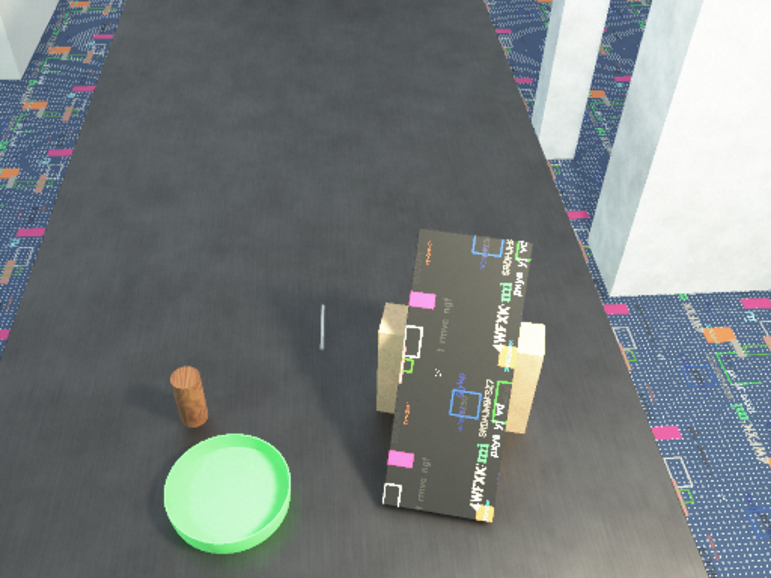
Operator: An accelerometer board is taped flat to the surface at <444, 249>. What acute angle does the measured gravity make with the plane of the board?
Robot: 40°
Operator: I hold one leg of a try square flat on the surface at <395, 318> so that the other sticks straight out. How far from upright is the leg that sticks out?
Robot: 0°
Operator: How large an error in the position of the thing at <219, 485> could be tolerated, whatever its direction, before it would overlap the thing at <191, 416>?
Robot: 3.1 cm
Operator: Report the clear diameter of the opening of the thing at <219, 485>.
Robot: 10.2 cm
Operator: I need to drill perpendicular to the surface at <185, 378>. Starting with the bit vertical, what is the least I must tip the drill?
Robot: 1°
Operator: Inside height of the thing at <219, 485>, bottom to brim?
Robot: 1.6 cm
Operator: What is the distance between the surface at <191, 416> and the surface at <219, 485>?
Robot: 7.1 cm
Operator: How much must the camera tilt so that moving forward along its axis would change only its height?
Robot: 46°
